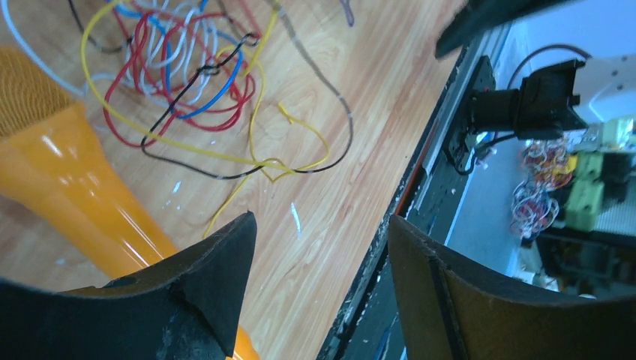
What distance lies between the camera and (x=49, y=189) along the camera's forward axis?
13.1 centimetres

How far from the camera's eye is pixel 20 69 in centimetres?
12.5

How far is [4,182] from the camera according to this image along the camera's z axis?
124 mm

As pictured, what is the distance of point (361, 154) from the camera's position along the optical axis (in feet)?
1.103

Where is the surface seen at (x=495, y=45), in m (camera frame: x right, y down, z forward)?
(0.302, -0.242, 0.565)

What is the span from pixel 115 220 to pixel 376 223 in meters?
0.269

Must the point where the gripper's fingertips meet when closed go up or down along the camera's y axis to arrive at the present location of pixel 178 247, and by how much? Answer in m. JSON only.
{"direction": "down", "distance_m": 0.024}

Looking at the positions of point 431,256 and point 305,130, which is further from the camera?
point 305,130

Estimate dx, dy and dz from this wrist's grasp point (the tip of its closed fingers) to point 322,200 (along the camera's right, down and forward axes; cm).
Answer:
(0.0, -0.1, 15.2)

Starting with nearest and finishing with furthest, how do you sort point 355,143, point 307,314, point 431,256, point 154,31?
point 431,256 → point 154,31 → point 307,314 → point 355,143

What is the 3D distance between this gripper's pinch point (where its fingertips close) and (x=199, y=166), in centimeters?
10.9

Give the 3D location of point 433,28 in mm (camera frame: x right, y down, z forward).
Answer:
(141, -199, 416)

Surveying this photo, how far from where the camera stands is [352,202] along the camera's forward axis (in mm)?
333

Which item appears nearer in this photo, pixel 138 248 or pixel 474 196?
pixel 138 248

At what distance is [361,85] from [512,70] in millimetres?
475

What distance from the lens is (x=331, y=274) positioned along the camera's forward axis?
1.051ft

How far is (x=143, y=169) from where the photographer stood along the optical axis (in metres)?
0.192

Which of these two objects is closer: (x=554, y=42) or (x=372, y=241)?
(x=372, y=241)

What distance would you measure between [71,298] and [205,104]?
0.192m

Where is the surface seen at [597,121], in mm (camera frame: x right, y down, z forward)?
(324, -73, 380)

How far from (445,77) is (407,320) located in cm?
41.6

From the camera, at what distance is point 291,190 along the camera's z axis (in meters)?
0.274

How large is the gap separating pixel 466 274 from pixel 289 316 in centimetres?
23.4

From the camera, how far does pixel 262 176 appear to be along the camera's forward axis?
0.252m

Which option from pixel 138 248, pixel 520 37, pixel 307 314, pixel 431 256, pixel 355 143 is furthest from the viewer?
pixel 520 37

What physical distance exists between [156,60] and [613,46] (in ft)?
2.652

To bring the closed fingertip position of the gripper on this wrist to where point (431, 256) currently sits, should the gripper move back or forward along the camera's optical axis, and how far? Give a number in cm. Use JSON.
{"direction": "back", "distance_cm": 5.4}
